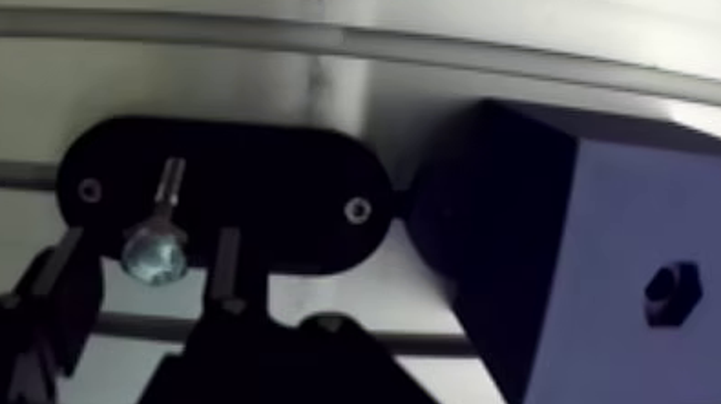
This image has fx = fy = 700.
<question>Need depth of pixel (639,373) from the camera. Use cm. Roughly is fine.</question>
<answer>It's about 17 cm away.</answer>
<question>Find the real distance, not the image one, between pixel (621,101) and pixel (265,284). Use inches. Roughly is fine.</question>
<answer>The distance is about 6 in.</answer>
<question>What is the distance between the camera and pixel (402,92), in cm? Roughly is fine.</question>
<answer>About 22 cm from the camera.</answer>
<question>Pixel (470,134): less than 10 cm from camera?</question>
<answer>No.</answer>
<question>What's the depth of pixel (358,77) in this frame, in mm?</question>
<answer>Estimated at 214 mm.</answer>
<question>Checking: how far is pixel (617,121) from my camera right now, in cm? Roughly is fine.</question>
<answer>About 20 cm.</answer>
